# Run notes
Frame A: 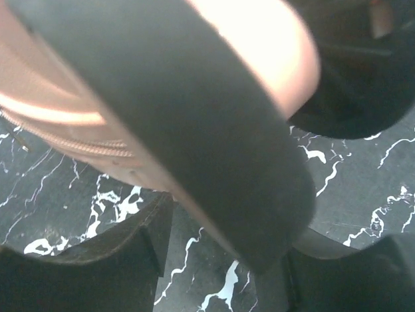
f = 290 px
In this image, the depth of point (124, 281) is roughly 7 centimetres.
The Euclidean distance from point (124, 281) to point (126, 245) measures 1 centimetre.
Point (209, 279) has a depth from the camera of 20 centimetres.
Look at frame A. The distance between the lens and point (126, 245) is 8 centimetres.
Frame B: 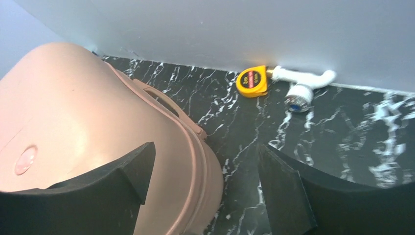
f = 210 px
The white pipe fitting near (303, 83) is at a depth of 34 centimetres.
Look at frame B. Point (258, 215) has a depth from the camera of 31 centimetres.
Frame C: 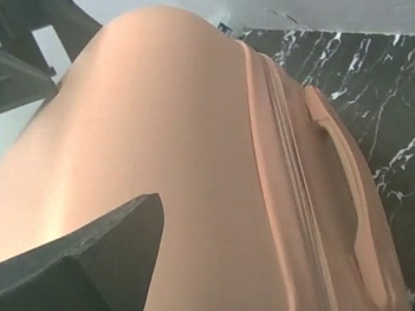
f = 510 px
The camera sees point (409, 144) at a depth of 40 centimetres.
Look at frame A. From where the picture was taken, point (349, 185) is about 21 centimetres away.
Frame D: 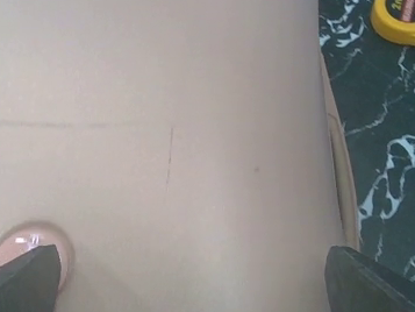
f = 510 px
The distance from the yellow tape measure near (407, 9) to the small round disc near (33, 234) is 40 centimetres.
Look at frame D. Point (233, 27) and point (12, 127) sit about 9 centimetres from each other.
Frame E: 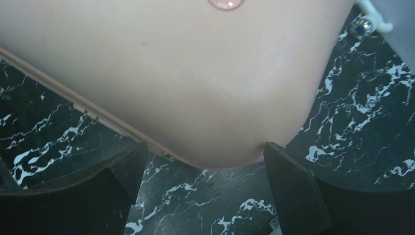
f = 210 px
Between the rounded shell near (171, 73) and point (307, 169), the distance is 9 centimetres.
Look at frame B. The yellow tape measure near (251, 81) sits 39 centimetres from the camera.
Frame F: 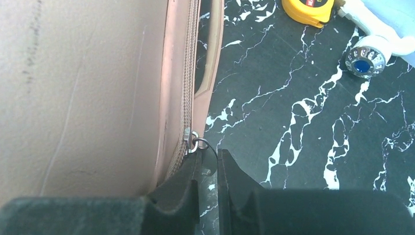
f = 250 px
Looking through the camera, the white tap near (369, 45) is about 25 centimetres away.
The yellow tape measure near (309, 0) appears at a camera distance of 28 centimetres.
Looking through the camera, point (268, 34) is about 29 centimetres away.
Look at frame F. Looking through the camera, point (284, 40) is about 28 centimetres away.
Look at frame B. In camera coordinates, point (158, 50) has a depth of 51 centimetres.
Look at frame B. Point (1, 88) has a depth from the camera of 30 centimetres.
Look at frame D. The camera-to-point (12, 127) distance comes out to 17 centimetres.
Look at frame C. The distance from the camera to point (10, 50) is 49 centimetres.
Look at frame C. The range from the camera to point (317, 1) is 54 centimetres.
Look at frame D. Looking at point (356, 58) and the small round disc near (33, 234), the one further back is point (356, 58).
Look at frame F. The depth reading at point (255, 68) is 27 centimetres.
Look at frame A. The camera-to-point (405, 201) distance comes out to 21 centimetres.
